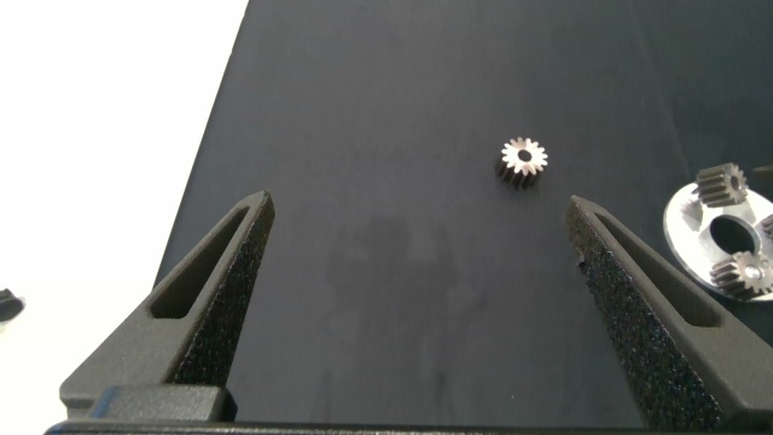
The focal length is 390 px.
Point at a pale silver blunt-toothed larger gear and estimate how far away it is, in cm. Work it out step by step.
Position in the image: (742, 273)
Opposite edges: (742, 253), (742, 297)
Size in the image = 297 - 253 = 44 px
Real size ≈ 4.3 cm
Depth = focal length × real size / size in the image = 390 × 4.3 / 44 = 38.1 cm
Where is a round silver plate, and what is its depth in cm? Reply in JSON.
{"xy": [689, 216], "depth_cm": 42.2}
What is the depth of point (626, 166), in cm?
46.4
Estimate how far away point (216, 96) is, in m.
0.504
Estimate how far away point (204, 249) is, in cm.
9.4
